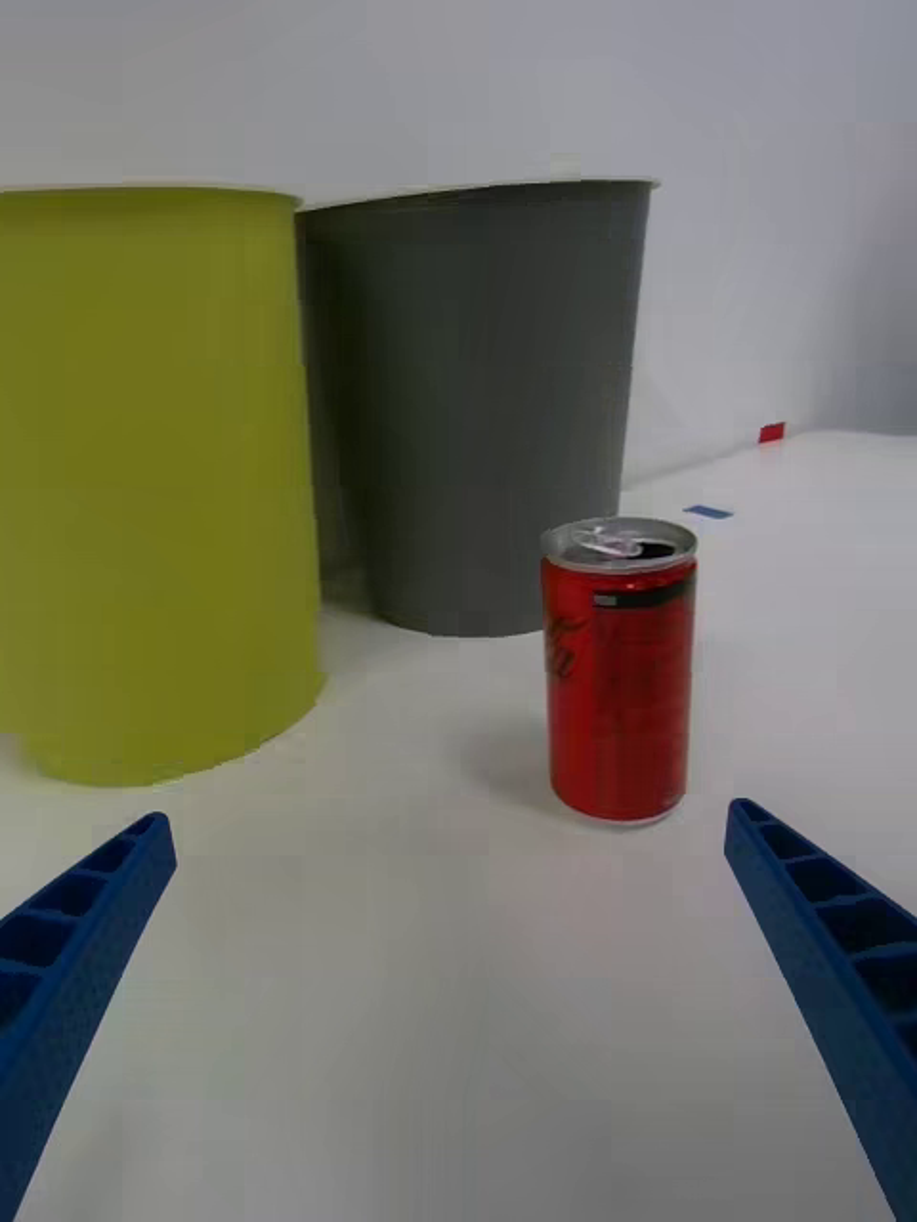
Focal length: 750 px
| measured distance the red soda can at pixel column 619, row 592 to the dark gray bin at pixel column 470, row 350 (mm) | 177 |
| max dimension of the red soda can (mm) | 111 |
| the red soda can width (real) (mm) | 49 |
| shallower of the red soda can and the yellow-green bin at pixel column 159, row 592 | red soda can |
